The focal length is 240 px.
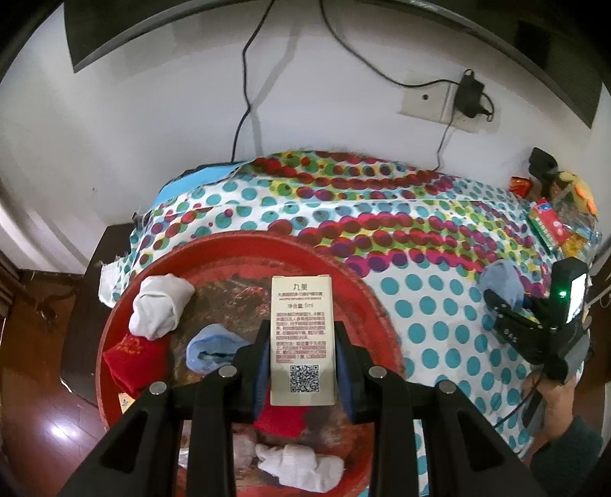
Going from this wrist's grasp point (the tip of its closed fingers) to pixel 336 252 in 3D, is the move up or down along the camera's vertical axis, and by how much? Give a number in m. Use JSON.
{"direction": "up", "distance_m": 0.049}

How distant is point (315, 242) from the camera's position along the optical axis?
30.5 cm

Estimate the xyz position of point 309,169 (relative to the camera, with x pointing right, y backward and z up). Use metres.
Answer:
(0.014, -0.381, 0.162)

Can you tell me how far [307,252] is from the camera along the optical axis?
0.25 meters

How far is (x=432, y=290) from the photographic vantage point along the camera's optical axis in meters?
0.26

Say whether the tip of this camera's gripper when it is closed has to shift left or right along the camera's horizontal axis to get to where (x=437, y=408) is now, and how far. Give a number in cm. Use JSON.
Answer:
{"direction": "right", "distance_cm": 4.4}

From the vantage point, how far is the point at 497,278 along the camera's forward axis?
0.23 meters

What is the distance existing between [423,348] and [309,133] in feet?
1.22

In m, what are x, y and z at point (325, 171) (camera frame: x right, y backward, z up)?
(0.041, -0.384, 0.159)

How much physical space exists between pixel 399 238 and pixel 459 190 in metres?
0.22

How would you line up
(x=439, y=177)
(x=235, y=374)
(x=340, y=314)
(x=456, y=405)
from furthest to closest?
(x=439, y=177) → (x=340, y=314) → (x=235, y=374) → (x=456, y=405)

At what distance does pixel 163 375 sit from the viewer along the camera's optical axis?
183 mm

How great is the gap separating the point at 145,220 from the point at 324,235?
0.31 meters

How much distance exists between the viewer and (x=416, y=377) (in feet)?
0.68

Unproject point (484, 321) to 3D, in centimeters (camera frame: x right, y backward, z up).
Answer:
(24.1, -23.4, -7.6)

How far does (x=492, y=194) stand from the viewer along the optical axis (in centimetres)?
38.2

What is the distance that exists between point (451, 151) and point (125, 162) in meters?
0.69

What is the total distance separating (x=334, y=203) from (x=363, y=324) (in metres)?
0.19

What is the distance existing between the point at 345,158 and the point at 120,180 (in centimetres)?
52.5

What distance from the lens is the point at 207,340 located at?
0.597ft

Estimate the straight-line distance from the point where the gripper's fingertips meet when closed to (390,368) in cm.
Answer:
11.9

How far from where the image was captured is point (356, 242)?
305 mm

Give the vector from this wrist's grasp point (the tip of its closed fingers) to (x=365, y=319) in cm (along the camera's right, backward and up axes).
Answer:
(6.6, -10.2, -2.4)

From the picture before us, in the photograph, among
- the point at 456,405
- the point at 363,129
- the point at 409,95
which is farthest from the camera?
the point at 363,129

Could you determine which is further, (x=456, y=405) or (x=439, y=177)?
(x=439, y=177)

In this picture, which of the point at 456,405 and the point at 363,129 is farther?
the point at 363,129
